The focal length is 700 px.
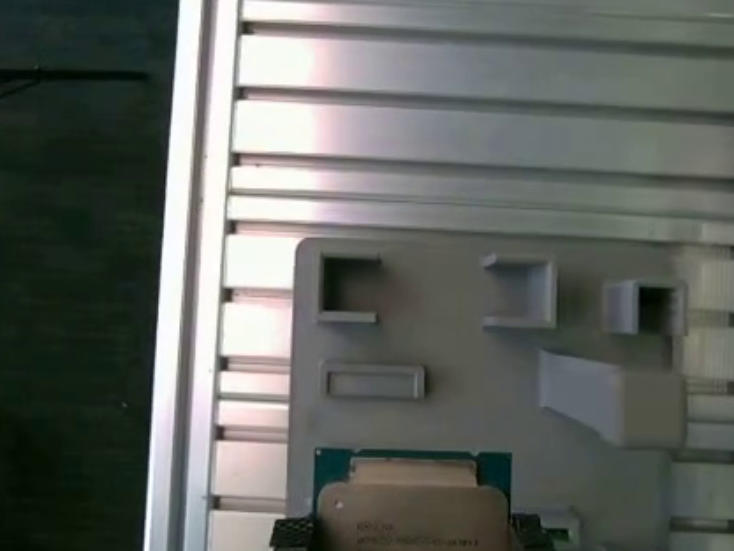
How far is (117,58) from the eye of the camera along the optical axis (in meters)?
1.272

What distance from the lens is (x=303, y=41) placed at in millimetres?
415

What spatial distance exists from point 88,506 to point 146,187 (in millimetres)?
568

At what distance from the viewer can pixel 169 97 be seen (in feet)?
4.150

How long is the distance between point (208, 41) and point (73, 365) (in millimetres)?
960

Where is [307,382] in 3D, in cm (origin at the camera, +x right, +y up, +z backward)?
(-3.4, -6.1, -39.6)

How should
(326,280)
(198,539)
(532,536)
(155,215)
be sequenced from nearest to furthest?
(532,536) → (326,280) → (198,539) → (155,215)

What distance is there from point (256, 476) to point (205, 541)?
0.047 m

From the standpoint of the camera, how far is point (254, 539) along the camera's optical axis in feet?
1.307

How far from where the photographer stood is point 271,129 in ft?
1.355

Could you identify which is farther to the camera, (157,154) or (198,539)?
(157,154)

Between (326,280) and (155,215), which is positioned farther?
(155,215)

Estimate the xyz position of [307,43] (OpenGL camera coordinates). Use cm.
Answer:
(-3.6, 13.8, -41.5)

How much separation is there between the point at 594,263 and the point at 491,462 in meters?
0.257

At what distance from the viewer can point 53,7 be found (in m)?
1.281

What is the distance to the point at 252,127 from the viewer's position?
1.355ft

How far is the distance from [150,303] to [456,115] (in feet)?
3.094

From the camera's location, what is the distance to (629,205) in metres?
0.410

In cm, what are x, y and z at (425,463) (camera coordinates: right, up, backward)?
(1.4, -4.5, -16.7)

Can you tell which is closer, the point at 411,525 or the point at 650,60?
the point at 411,525

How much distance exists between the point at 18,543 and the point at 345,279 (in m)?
1.105

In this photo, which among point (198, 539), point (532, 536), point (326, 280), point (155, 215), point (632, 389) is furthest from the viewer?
point (155, 215)

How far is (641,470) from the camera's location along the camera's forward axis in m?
0.396
